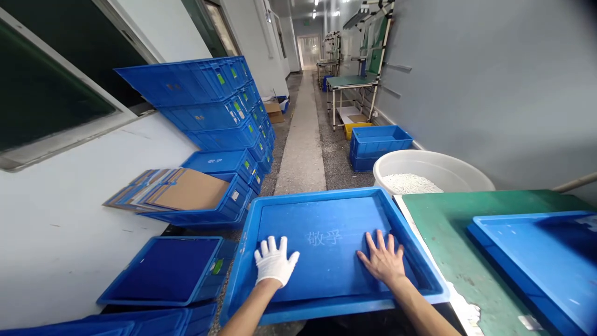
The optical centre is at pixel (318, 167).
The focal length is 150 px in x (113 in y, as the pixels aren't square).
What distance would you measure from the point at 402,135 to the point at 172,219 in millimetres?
2407

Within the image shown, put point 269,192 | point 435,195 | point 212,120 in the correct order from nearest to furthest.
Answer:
point 435,195 < point 212,120 < point 269,192

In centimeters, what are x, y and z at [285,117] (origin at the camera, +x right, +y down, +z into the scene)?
(-69.4, -141.9, 318.0)

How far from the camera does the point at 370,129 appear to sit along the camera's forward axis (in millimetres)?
1704

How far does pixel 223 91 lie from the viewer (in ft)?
3.640

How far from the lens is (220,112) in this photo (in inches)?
45.30

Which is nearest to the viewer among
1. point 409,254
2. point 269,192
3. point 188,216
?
point 409,254

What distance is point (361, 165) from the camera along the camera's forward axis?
1766mm

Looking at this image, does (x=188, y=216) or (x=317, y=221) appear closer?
(x=317, y=221)

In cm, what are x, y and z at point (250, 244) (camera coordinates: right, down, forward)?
(-22.4, 33.9, 49.7)

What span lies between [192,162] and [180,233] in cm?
89.8

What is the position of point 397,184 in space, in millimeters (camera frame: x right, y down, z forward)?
(648, 189, 1224)

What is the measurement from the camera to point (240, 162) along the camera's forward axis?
1.332m

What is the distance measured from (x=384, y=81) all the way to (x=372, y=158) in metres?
1.373

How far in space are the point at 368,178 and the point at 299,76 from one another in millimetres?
8413

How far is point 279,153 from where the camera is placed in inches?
88.60

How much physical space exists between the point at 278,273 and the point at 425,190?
4.009 feet

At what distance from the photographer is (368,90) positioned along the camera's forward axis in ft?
7.370

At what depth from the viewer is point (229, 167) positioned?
4.257 ft

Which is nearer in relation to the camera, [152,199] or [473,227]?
[473,227]

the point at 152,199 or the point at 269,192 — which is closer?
the point at 152,199

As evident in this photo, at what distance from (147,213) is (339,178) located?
5.378ft

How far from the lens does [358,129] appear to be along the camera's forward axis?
5.450ft
